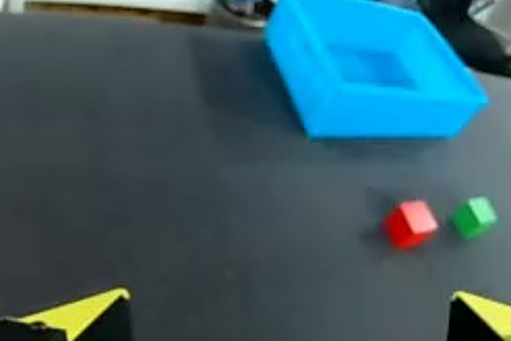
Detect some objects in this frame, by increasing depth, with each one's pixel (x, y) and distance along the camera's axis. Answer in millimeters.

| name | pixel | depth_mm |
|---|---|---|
| red cube | [408, 224] | 361 |
| green cube | [476, 215] | 405 |

